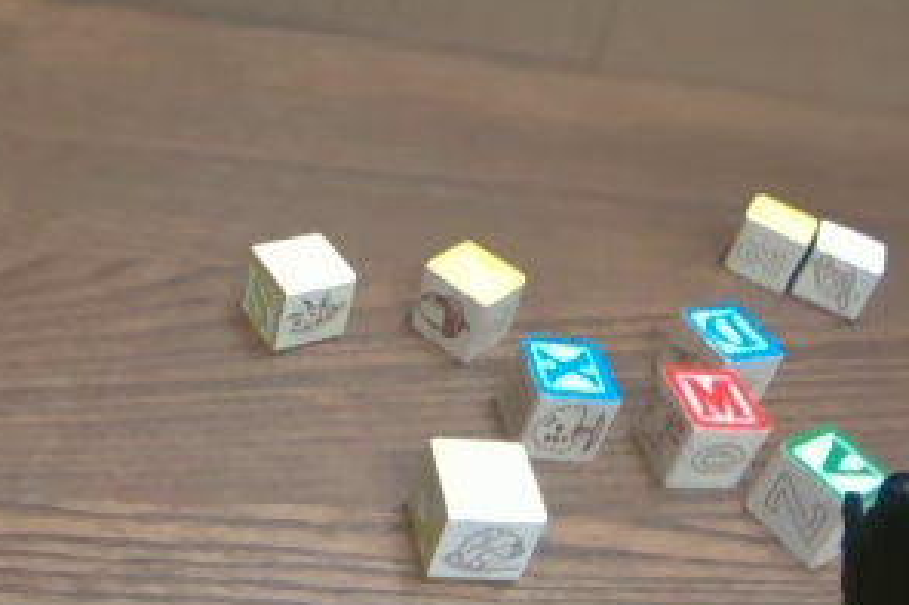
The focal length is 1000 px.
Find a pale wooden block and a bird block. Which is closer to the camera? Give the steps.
Pale wooden block: pixel (477, 505), depth: about 28.8 cm
Bird block: pixel (563, 391), depth: about 33.7 cm
Comparison: 28.8 < 33.7
Answer: pale wooden block
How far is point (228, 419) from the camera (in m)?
0.337
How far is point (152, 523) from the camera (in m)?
0.295
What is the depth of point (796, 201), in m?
0.561
